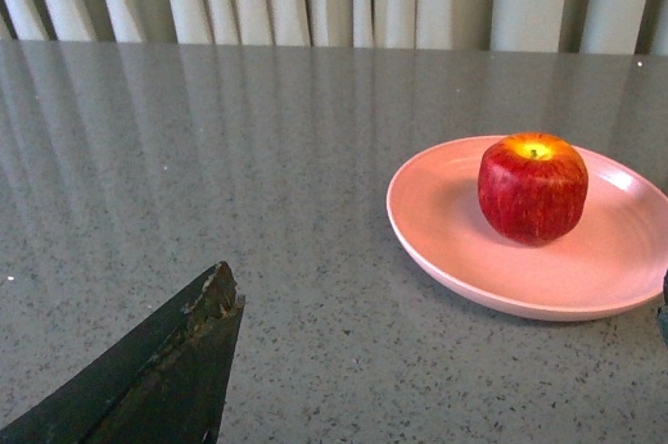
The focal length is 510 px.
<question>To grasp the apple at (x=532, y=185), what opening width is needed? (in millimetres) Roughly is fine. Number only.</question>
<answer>69</answer>
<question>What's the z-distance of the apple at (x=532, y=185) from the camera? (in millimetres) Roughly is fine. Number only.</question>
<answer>310</answer>
